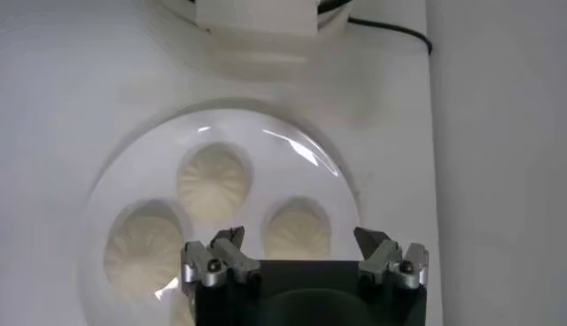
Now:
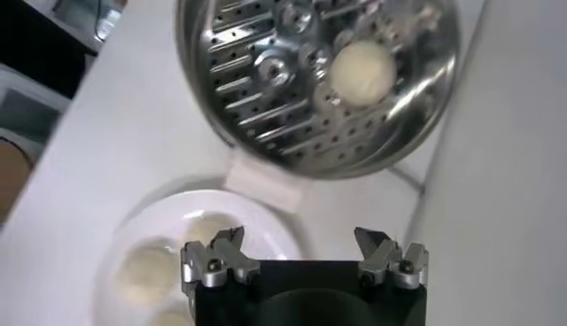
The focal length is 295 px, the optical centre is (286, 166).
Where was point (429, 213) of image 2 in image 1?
[446, 66]
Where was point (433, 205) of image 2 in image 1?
[448, 55]
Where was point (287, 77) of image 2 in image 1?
out of view
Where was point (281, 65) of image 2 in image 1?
out of view
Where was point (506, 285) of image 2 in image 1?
out of view
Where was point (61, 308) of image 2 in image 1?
out of view
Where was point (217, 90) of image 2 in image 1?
out of view
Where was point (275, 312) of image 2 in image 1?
on the gripper
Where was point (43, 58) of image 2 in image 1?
out of view
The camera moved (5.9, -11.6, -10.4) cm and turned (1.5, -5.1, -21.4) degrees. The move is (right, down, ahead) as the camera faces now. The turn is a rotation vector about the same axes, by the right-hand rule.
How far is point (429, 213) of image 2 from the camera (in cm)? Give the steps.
Same point in image 1: (446, 66)
Lens distortion: small
Corrected for the turn = (446, 66) rotated by (-1.5, 5.1, 21.4) degrees = (506, 142)
Disparity in x = 506 - 429 = 77 px
Pixels from centre = 506 - 286 = 220 px
Depth = (focal length * move right - pixels from centre * move ahead) / disparity = (295 * 5.9 - 220 * (-10.4)) / 77 = (1740.5 - (-2288)) / 77 = 4028.5 / 77 = 52.3 cm
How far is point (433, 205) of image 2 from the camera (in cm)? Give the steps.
Same point in image 1: (448, 55)
Lens distortion: small
Corrected for the turn = (448, 55) rotated by (-1.5, 5.1, 21.4) degrees = (513, 132)
Disparity in x = 513 - 433 = 80 px
Pixels from centre = 513 - 286 = 227 px
Depth = (focal length * move right - pixels from centre * move ahead) / disparity = (295 * 5.9 - 227 * (-10.4)) / 80 = (1740.5 - (-2360.8)) / 80 = 4101.3 / 80 = 51.3 cm
